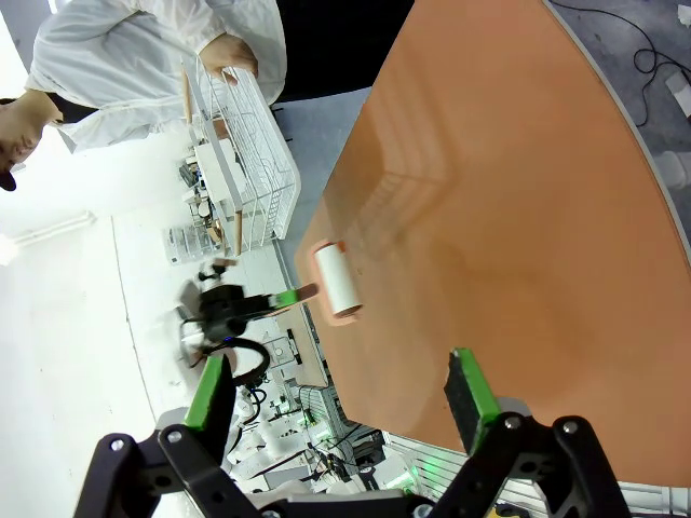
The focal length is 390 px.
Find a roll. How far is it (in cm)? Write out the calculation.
Position in the image: (343, 301)
Edge pixels: (325, 246), (348, 314)
Span in pixels = √((348 − 325)² + (314 − 246)²) = 72 px
Physical span ≈ 11.3 cm
Distance = focal length × physical span / span in pixels = 390 × 11.3 / 72 = 61.2 cm
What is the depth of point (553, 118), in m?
0.304
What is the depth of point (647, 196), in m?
0.236
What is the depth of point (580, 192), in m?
0.300
